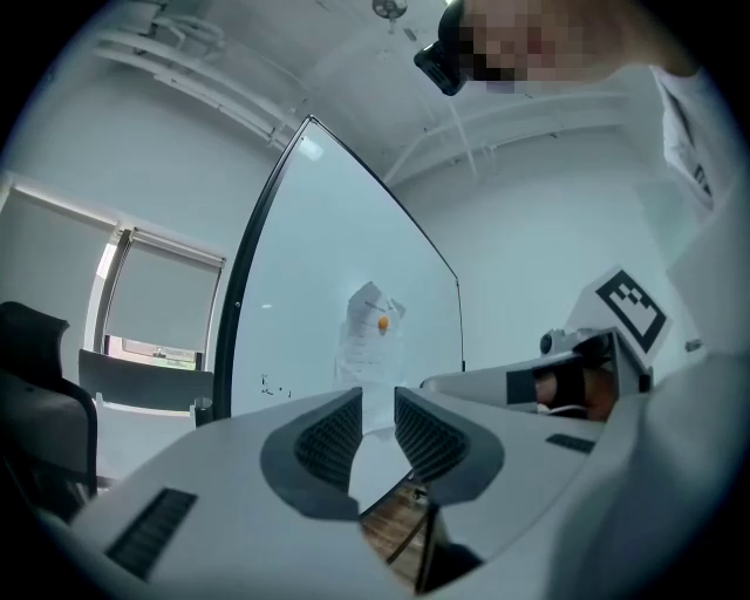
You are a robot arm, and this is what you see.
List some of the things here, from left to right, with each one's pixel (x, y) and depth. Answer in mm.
1. whiteboard: [324, 226]; 295 mm
2. white paper sheet: [369, 354]; 345 mm

